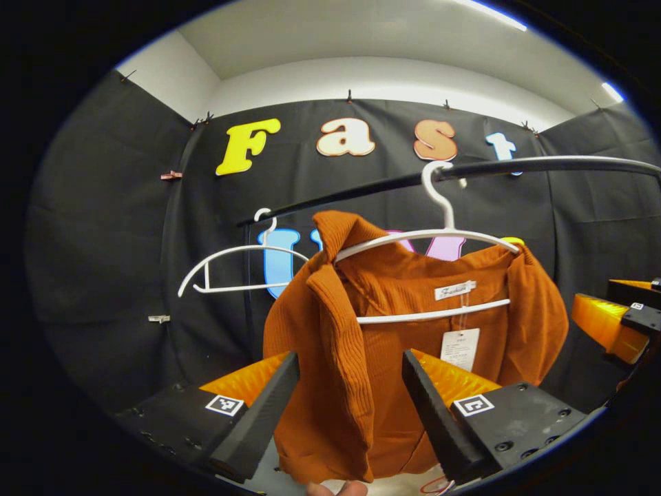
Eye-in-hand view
The spot at [199, 156] or the spot at [503, 261], farther from camera? Use a full sentence. Ranking the spot at [199, 156] and the spot at [503, 261] by depth, the farther comes out as the spot at [199, 156].
Can you tell me which is farther away, the spot at [502, 207] or the spot at [512, 259]? Use a full sentence. Between the spot at [512, 259] and the spot at [502, 207], the one that lies farther from the camera is the spot at [502, 207].
Does the gap between the lens and the spot at [172, 263] exceed 500 mm? yes
Please report the distance between the lens and the spot at [271, 116]. (Unit: millimetres) Use a full sentence. The spot at [271, 116] appears at a camera distance of 858 mm.
How much distance separates the camera from the spot at [305, 224] (millimetres)? Use a full sentence. The depth of the spot at [305, 224] is 795 mm.
